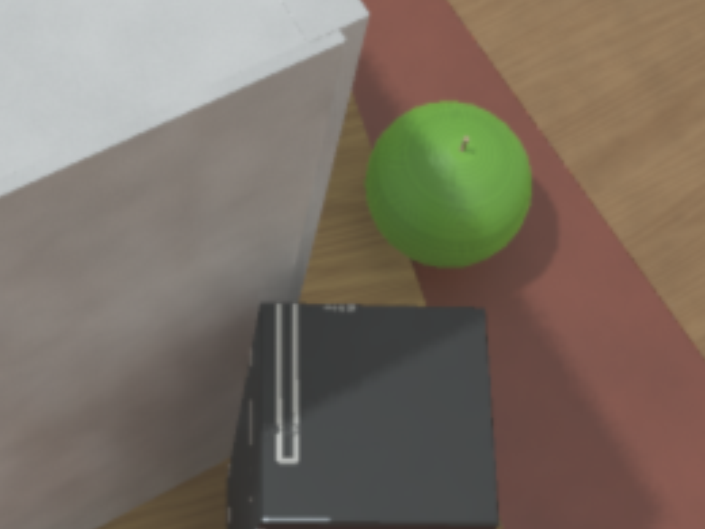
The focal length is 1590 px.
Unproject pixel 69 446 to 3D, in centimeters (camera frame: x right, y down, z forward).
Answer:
(-9.8, 6.3, 55.4)

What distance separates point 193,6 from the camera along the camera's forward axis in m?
0.385

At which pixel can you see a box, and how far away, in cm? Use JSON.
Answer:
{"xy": [356, 473], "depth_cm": 48.3}

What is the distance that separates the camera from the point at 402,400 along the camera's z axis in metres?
0.494

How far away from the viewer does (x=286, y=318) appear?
499 mm

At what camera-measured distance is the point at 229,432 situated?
0.657 meters

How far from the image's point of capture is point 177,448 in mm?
636

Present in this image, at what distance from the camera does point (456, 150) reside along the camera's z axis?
0.689m

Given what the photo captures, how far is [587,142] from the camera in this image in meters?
1.750

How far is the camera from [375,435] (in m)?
0.488

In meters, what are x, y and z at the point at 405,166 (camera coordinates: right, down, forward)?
(0.023, -0.042, 0.691)
